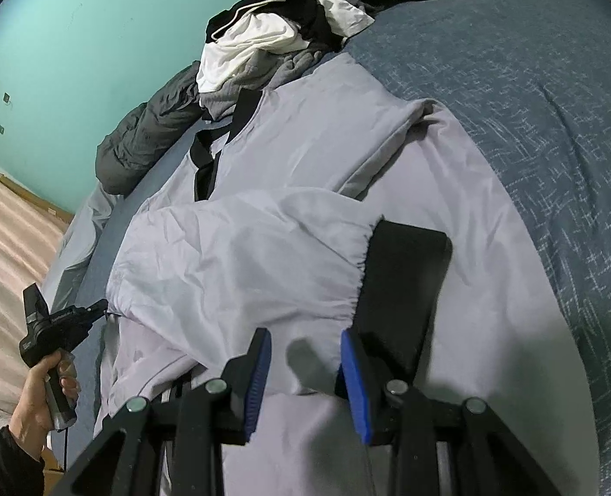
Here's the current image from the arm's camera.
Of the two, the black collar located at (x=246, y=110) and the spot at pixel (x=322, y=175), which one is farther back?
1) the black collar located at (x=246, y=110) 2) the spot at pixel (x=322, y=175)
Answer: 1) the black collar located at (x=246, y=110)
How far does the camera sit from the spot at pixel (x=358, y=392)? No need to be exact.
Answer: 3in
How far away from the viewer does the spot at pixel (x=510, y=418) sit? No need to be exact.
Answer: 3in
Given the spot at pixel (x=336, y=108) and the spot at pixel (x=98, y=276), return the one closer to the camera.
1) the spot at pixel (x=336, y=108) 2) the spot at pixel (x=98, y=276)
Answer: 1) the spot at pixel (x=336, y=108)
